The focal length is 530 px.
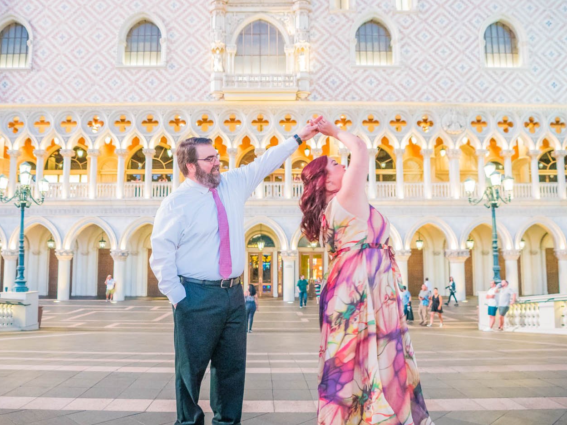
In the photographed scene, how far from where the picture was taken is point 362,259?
9.90 ft

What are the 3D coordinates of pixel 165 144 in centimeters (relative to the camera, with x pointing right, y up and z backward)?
(-567, 327, -2501)

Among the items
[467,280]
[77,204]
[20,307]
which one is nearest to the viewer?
[20,307]

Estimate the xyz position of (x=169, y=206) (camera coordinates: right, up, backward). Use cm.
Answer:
(-67, 4, -304)

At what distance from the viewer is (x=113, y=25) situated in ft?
75.3

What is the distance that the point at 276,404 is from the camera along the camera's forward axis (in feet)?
13.2

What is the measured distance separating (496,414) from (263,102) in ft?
65.9

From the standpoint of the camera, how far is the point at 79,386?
4595mm

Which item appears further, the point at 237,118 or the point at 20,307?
the point at 237,118

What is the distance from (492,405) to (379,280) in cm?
169

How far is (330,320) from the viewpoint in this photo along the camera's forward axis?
3.00 metres

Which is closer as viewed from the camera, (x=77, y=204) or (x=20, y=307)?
(x=20, y=307)

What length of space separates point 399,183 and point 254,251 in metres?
7.57

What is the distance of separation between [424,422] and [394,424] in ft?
0.72

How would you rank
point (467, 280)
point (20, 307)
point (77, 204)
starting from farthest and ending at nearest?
point (467, 280)
point (77, 204)
point (20, 307)

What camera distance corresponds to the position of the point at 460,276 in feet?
75.5

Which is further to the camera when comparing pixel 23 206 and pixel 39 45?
pixel 39 45

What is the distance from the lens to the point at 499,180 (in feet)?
46.0

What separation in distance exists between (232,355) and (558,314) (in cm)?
1142

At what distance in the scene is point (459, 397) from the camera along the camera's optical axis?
4276 millimetres

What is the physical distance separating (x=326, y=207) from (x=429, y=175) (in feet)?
69.0

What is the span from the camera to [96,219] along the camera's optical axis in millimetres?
22449

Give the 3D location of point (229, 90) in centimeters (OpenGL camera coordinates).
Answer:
(-228, 513, -2180)
